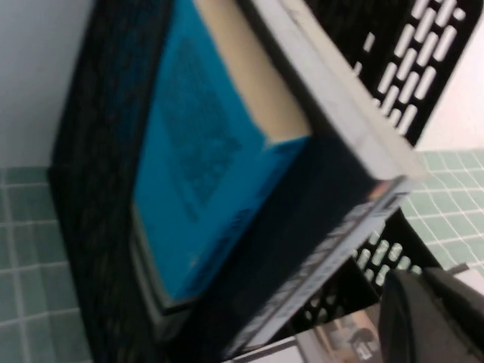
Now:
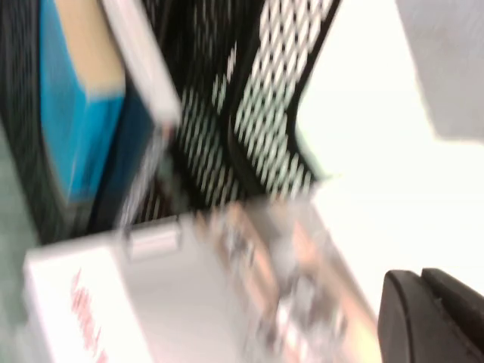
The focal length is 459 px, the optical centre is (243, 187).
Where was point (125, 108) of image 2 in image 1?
[296, 166]
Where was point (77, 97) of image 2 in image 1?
[230, 155]
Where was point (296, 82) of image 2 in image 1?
hidden
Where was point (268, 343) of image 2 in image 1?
out of view
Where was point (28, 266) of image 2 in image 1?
out of view
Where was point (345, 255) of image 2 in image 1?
out of view
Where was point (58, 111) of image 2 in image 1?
[177, 179]
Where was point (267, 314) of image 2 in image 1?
out of view
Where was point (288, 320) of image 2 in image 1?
out of view
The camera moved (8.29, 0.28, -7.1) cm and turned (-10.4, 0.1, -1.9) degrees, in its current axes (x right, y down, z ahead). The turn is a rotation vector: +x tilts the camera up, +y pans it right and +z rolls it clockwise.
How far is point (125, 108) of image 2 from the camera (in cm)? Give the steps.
Same point in image 1: (296, 166)
Lens distortion: small
With the camera's turn undone = (296, 166) rotated by (10.4, -0.1, 1.9) degrees = (299, 83)
Shift in x = 299 − 125 = 174 px
Pixels from centre = 299 − 243 = 56 px
Depth = (focal length × move right − pixels from centre × move ahead) / shift = (459 × 8.29 − 56 × (-7.1)) / 174 = (3805.11 − (-397.6)) / 174 = 4202.71 / 174 = 24.2 cm
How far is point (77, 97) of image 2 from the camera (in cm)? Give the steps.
Same point in image 1: (230, 155)
Lens distortion: small
With the camera's turn undone = (230, 155) rotated by (10.4, -0.1, 1.9) degrees = (231, 69)
Shift in x = 231 − 77 = 154 px
Pixels from centre = 231 − 243 = -12 px
Depth = (focal length × move right − pixels from centre × move ahead) / shift = (459 × 8.29 − (-12) × (-7.1)) / 154 = (3805.11 − 85.2) / 154 = 3719.91 / 154 = 24.2 cm
